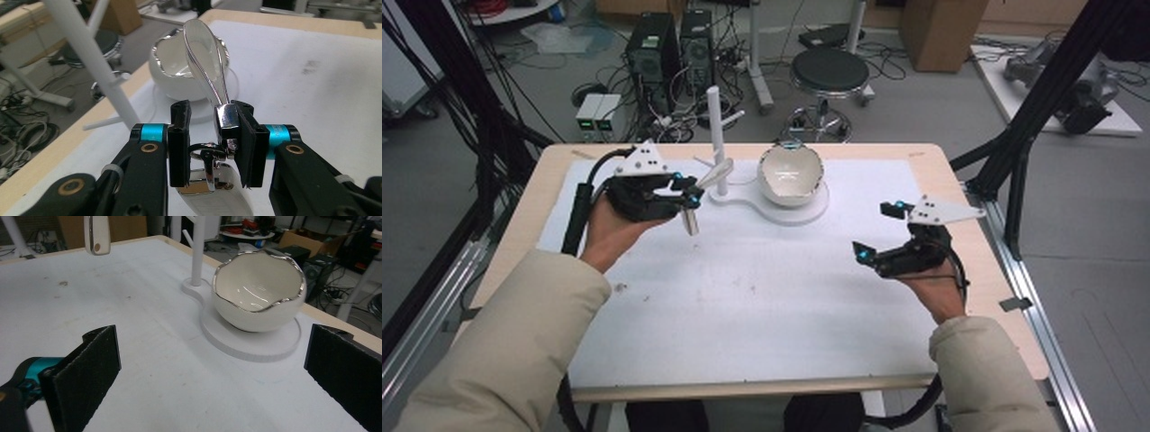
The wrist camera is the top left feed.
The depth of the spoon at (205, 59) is 14.0 cm.
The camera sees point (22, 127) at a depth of 135.7 cm.
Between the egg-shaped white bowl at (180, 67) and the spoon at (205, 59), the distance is 23.3 cm.
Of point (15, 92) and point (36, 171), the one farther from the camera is point (15, 92).
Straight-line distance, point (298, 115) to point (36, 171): 45.8 cm.
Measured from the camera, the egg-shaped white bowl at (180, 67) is 36.8 cm away.
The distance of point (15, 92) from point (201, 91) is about 191.2 cm.
